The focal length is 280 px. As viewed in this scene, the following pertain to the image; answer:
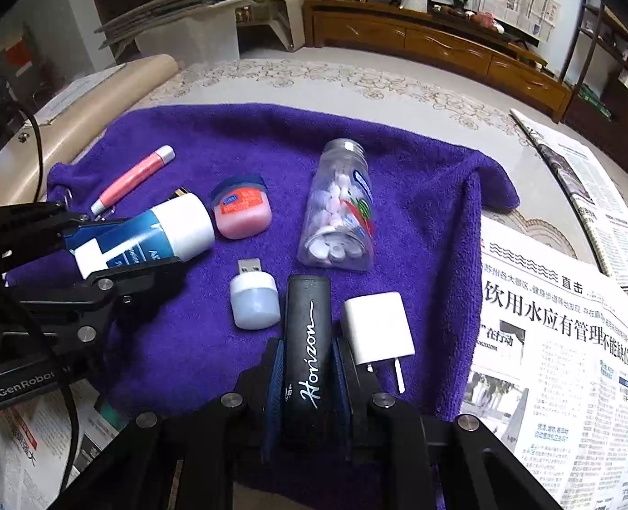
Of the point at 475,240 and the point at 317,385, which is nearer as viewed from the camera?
the point at 317,385

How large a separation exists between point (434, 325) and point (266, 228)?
10.9 cm

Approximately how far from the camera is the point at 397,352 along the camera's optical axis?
10.4 centimetres

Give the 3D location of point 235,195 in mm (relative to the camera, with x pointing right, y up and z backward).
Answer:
(-46, 36, -160)

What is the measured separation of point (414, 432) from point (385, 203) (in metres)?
0.145

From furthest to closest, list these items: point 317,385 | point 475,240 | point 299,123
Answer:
point 299,123
point 475,240
point 317,385

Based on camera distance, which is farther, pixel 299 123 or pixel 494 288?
pixel 299 123

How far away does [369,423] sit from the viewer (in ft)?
0.220

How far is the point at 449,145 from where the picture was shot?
0.165m

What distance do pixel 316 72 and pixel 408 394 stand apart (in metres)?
0.378

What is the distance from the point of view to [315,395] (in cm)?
10.2

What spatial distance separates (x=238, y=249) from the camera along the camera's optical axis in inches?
6.41

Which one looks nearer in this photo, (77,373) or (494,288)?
(77,373)

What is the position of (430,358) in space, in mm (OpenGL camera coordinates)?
(55, -47, -116)

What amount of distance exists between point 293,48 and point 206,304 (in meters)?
2.004

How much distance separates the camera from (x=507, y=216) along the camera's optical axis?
0.601 ft

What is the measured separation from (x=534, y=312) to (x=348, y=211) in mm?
141

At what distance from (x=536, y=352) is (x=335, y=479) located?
0.139 meters

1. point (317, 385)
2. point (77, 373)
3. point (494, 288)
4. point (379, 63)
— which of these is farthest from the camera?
point (379, 63)

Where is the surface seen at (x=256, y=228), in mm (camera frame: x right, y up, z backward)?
(-34, 15, -161)

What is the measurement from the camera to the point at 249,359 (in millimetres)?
129

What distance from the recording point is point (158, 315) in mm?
141

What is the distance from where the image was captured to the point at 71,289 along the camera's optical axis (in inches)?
3.14
